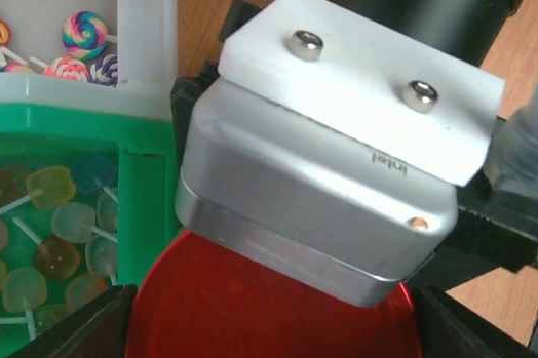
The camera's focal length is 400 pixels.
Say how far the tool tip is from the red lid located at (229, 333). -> Estimated at 14 mm.
